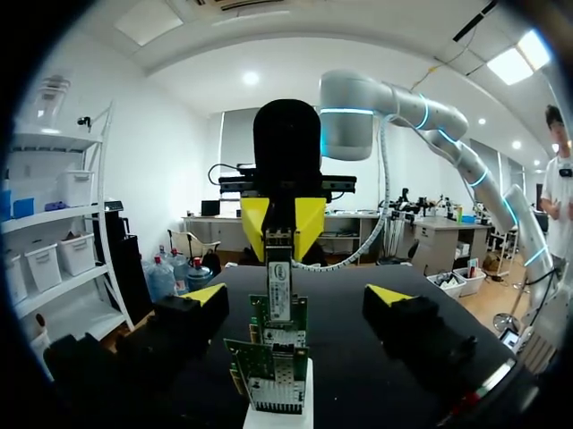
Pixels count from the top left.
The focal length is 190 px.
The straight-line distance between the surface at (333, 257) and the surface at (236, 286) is 2.49 m.
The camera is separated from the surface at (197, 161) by 2.75 m.
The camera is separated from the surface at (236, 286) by 0.50 m.
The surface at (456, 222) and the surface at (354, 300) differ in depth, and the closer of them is the surface at (354, 300).
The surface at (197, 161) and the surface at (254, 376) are 3.27 m apart.
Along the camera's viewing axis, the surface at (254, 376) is 0.12 m out.
